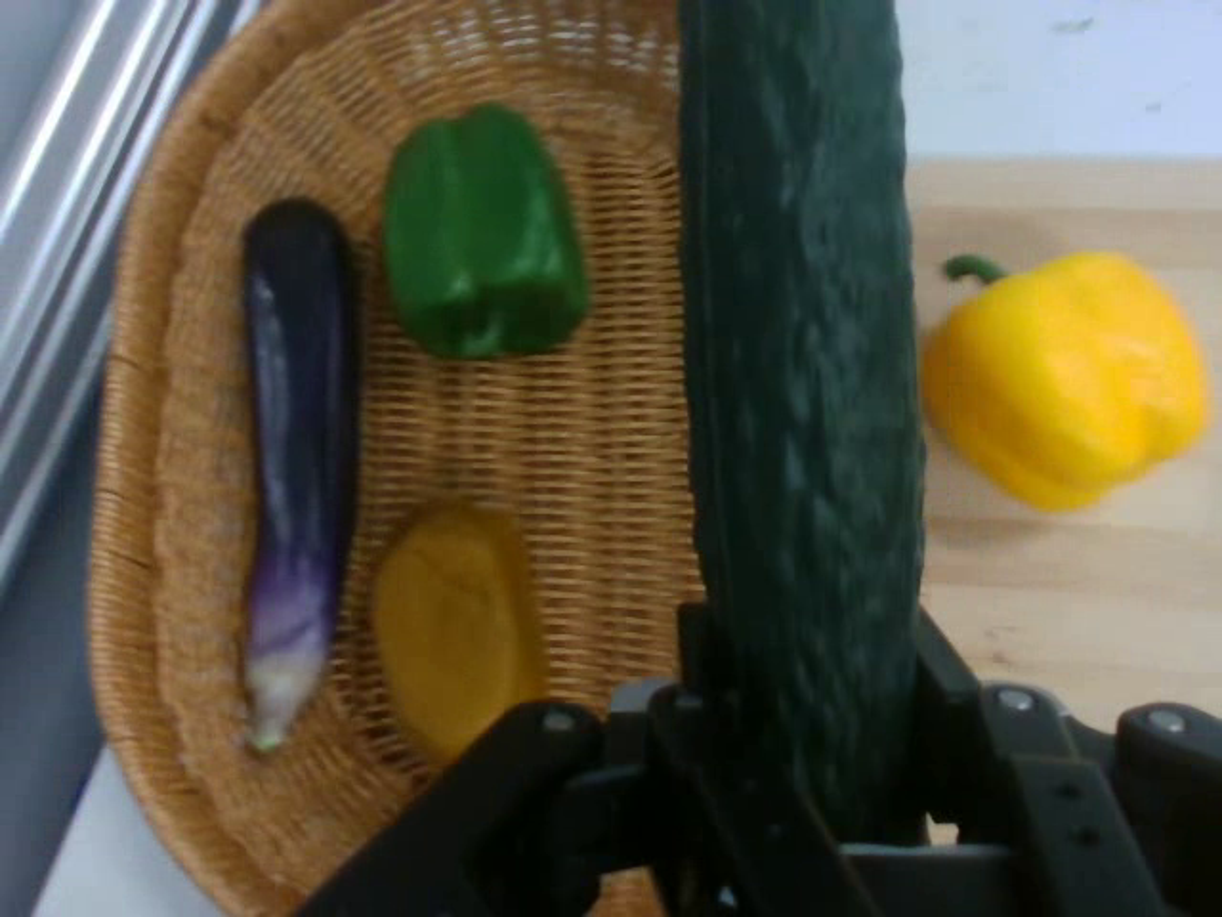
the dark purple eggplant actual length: 0.181 meters
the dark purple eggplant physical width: 0.034 meters
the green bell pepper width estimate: 0.066 meters
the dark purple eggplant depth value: 0.411 meters
